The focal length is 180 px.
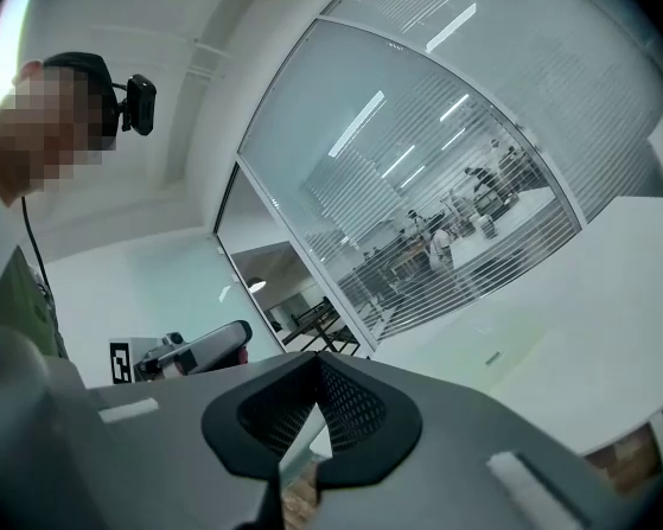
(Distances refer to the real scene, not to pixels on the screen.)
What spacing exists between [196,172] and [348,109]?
1643mm

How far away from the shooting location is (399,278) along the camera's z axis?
769 millimetres

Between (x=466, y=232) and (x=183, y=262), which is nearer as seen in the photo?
(x=466, y=232)

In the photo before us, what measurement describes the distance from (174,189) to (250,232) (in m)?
1.043

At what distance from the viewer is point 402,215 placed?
2.262 ft

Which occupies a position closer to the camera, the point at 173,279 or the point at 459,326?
the point at 459,326

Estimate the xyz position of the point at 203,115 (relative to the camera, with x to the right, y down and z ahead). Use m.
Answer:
(-1.087, -1.301, 1.055)

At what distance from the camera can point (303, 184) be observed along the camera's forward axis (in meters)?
0.890

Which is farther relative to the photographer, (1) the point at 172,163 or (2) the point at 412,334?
(1) the point at 172,163

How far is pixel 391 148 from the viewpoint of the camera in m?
0.626

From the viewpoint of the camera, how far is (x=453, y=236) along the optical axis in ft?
1.995

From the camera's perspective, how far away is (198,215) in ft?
5.209

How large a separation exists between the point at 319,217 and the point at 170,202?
1.818m

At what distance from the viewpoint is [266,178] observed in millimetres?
1016

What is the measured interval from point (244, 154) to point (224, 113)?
1.486 feet

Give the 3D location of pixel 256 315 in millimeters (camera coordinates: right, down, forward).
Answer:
(-660, 456, 1482)

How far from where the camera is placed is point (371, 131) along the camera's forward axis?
640mm

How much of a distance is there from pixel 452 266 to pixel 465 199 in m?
0.254

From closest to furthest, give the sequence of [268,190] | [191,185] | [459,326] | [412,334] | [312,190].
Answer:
[459,326]
[412,334]
[312,190]
[268,190]
[191,185]

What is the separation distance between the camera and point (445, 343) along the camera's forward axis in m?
0.468

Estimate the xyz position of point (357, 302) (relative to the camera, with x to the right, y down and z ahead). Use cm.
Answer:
(13.7, 19.7, 92.0)

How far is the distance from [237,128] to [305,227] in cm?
90.5

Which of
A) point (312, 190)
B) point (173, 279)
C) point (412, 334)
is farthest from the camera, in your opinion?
point (173, 279)
